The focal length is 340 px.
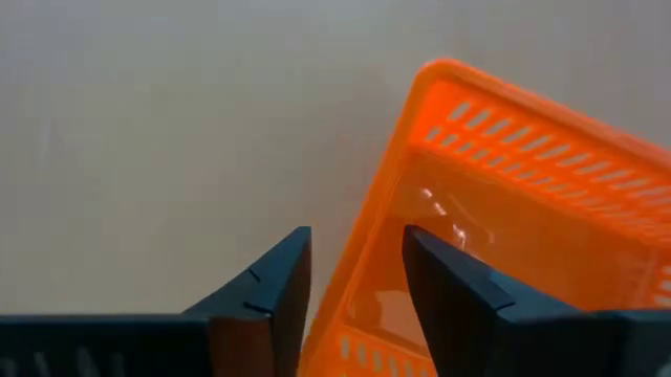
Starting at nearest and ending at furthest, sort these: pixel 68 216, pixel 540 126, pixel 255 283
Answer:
1. pixel 255 283
2. pixel 540 126
3. pixel 68 216

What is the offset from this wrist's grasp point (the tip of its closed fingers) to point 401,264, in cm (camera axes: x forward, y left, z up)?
(4.3, -1.8, -1.5)

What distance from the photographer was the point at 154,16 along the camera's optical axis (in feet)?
0.518

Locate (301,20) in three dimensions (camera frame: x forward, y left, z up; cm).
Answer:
(15.9, 1.6, 8.0)

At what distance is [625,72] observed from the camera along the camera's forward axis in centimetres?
16.0

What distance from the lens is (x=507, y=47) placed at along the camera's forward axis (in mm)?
160

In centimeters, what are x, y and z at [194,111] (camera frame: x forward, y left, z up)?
(15.7, 6.6, 3.6)

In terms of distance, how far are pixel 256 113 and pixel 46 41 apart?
10.3 centimetres

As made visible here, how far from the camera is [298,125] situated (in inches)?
6.22

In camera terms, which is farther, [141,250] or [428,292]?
[141,250]

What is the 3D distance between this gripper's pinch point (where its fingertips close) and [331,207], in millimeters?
50

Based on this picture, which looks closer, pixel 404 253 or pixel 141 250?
pixel 404 253

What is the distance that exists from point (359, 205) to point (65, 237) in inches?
5.33

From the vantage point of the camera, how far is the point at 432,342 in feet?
0.281

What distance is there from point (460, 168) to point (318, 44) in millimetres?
87

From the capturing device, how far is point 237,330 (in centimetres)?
4.1

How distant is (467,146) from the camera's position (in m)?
0.136

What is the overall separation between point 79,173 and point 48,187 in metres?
0.015

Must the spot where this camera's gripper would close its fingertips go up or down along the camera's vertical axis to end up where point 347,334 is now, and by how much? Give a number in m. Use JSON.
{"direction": "down", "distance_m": 0.046}

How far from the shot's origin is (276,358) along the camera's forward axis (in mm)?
61

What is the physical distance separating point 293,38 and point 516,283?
0.456 ft

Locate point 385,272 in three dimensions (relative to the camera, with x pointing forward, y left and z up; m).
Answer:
(0.151, -0.022, -0.037)

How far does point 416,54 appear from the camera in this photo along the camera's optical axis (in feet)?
0.525

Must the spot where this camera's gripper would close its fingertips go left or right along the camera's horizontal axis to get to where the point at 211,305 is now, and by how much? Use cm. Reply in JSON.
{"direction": "left", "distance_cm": 3.2}

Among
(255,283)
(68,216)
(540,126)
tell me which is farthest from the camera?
(68,216)
